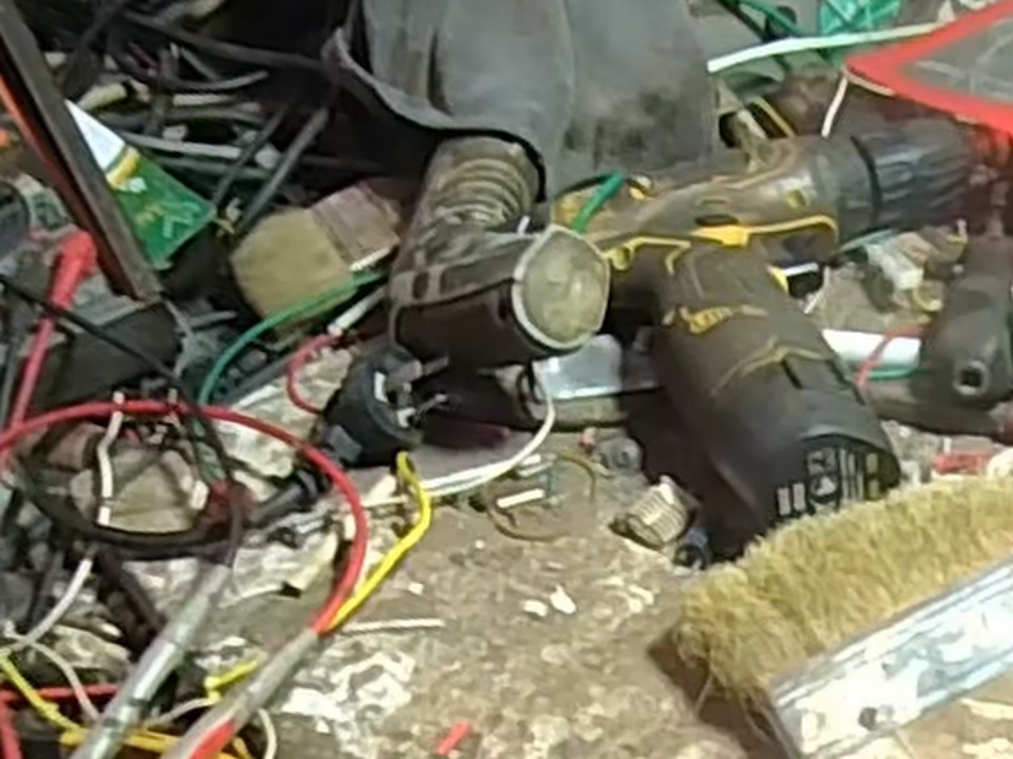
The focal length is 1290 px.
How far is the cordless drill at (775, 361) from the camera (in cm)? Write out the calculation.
Edges: (730, 150), (727, 555)
Physical size ≈ 14.2 cm
Size in pixels = sqrt((730 - 727)^2 + (555 - 150)^2) = 405 px
Distance = focal length * physical size / size in pixels = 1290 * 14.2 / 405 = 45.2 cm
